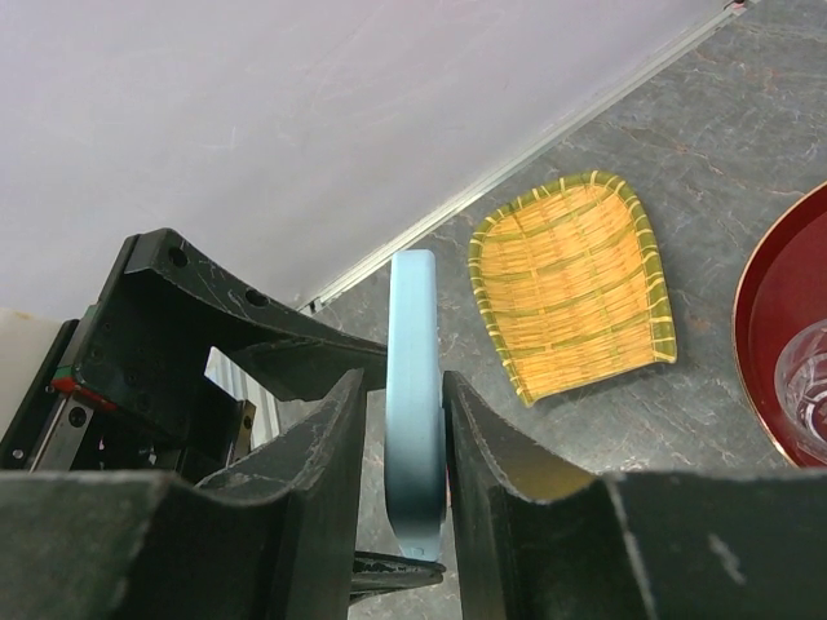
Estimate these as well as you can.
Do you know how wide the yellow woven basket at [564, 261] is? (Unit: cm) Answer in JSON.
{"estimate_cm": 16.0}
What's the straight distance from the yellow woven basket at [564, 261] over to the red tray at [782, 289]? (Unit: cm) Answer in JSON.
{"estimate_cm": 17.6}
